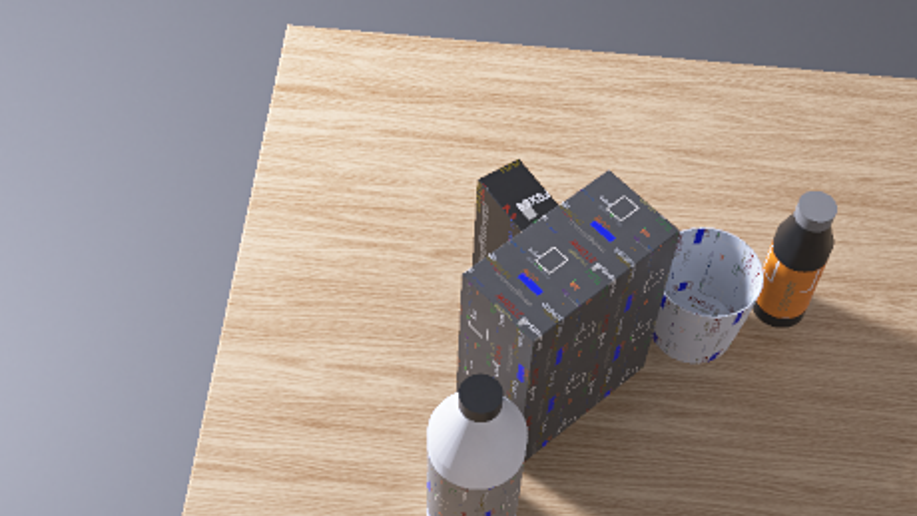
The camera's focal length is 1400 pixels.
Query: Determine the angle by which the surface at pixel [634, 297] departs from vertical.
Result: 0 degrees
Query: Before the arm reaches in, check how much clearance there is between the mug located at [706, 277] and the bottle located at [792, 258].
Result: 14 mm
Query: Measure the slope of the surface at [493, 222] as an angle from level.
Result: 90 degrees
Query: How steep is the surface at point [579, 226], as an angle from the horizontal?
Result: 0 degrees
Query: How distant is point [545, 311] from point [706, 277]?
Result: 270 mm
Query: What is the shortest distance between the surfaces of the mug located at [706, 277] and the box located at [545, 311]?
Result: 15 mm
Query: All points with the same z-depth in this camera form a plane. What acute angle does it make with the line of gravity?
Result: 55 degrees
